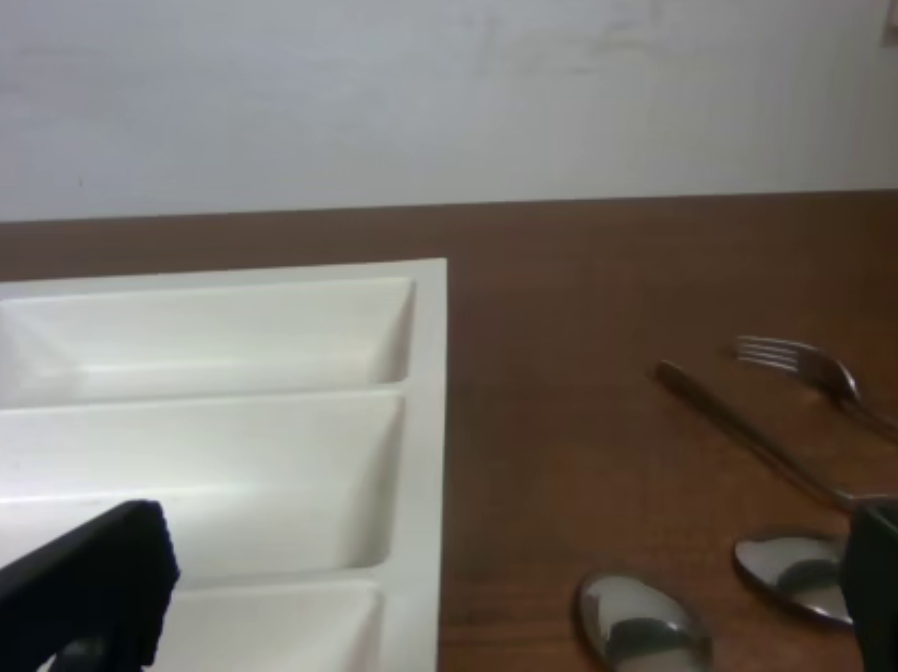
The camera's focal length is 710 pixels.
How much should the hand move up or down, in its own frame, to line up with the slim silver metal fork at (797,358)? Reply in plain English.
Go 14.0 centimetres down.
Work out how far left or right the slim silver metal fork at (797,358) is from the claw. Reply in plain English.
Something like 17.1 centimetres right.
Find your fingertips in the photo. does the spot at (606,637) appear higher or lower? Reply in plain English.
In the photo, the spot at (606,637) appears lower than the fingertips.
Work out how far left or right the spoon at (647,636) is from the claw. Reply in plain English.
Something like 5.5 centimetres right.
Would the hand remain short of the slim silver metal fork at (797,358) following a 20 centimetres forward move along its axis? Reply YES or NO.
YES
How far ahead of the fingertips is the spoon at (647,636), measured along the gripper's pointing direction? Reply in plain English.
Still 11.3 centimetres.
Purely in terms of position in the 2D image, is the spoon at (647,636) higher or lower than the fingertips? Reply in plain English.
The spoon at (647,636) is lower in the 2D image.
